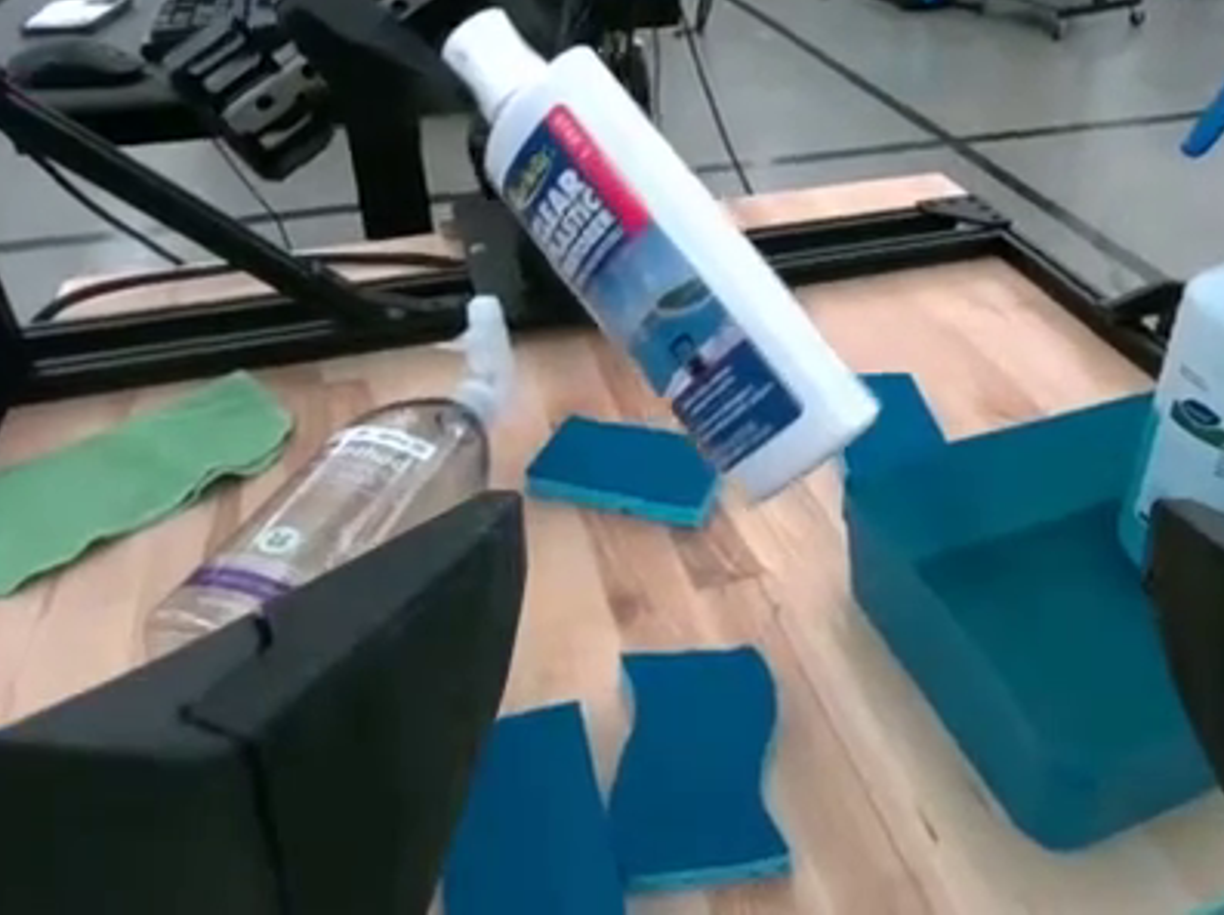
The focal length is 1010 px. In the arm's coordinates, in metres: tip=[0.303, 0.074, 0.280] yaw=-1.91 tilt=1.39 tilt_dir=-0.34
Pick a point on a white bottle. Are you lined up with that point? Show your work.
White bottle: pixel (689, 300)
Going straight down, the gripper lands: below the picture
Gap right in the picture ≈ -0.030 m
Gap up in the picture ≈ 0.187 m
Picture right, in the arm's axes = (cos(yaw), sin(yaw)) = (cos(-1.91), sin(-1.91)) = (-0.333, -0.943)
Picture up, in the arm's axes = (-sin(yaw), cos(yaw)) = (0.943, -0.333)
Move = gap right · picture right + gap up · picture up = -0.030 · (-0.333, -0.943) + 0.187 · (0.943, -0.333) = (0.186, -0.034) m
Target = tip + move = (0.303, 0.074) + (0.186, -0.034) = (0.489, 0.040) m
Distance to move = √(0.186² + (-0.034)²) = 0.189 m
Lined up (within 0.02 m)? 0.189 ≥ 0.02, so no
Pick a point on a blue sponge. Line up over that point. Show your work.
Blue sponge: pixel (695, 827)
Going straight down, the gripper lands: below the picture
Gap right in the picture ≈ -0.032 m
Gap up in the picture ≈ 0.156 m
Picture right, in the arm's axes = (cos(yaw), sin(yaw)) = (cos(-1.91), sin(-1.91)) = (-0.333, -0.943)
Picture up, in the arm's axes = (-sin(yaw), cos(yaw)) = (0.943, -0.333)
Move = gap right · picture right + gap up · picture up = -0.032 · (-0.333, -0.943) + 0.156 · (0.943, -0.333) = (0.158, -0.022) m
Target = tip + move = (0.303, 0.074) + (0.158, -0.022) = (0.461, 0.052) m
Distance to move = √(0.158² + (-0.022)²) = 0.160 m
Lined up before moving (within 0.02 m)? 0.160 ≥ 0.02, so no
